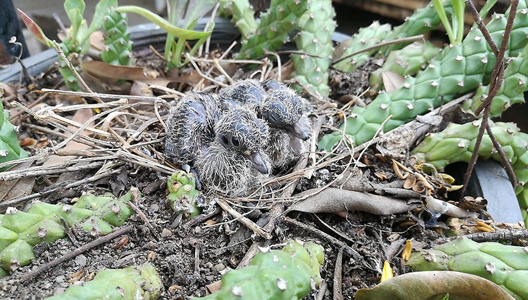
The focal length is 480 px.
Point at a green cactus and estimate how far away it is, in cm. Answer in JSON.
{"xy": [404, 62], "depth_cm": 29.3}
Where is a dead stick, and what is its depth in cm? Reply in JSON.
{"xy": [75, 252], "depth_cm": 18.8}
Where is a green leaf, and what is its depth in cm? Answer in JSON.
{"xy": [164, 23], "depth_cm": 24.2}
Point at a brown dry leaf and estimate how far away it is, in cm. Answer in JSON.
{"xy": [350, 202], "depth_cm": 21.7}
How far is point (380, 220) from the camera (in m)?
0.222
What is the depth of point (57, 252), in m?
0.188
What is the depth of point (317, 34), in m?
0.307
